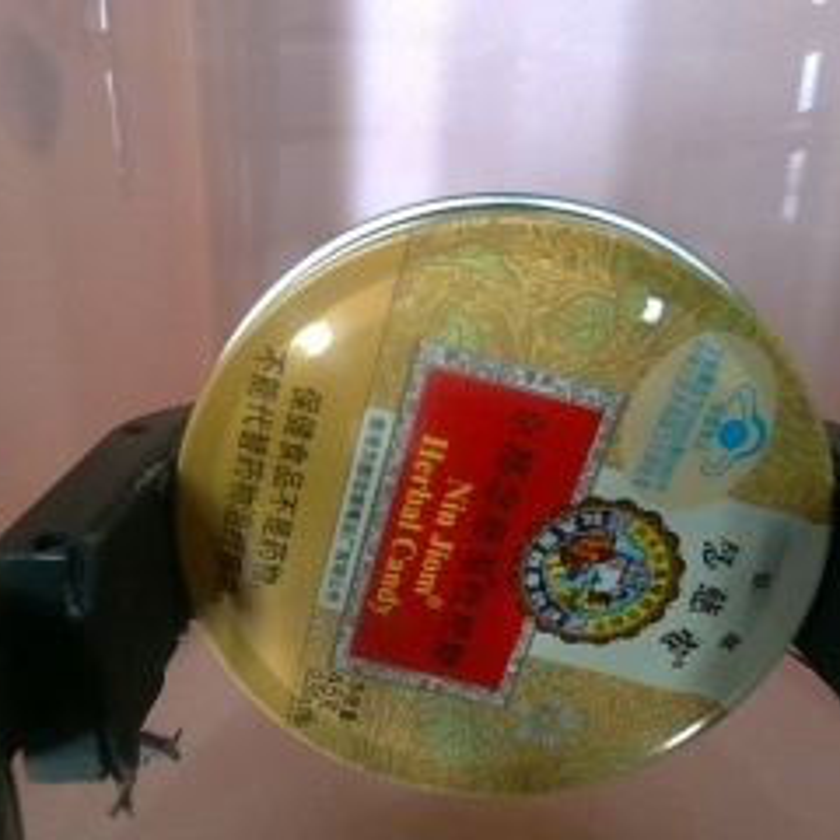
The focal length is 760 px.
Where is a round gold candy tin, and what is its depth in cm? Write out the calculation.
Pixel: (505, 477)
Edge pixels: (222, 358), (788, 642)
Apparent size = sqrt((788 - 222)^2 + (642 - 358)^2) = 633 px
True size ≈ 6.8 cm
Depth = focal length * true size / apparent size = 760 * 6.8 / 633 = 8.2 cm
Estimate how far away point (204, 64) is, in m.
0.167
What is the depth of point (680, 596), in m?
0.081
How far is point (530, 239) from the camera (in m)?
0.070
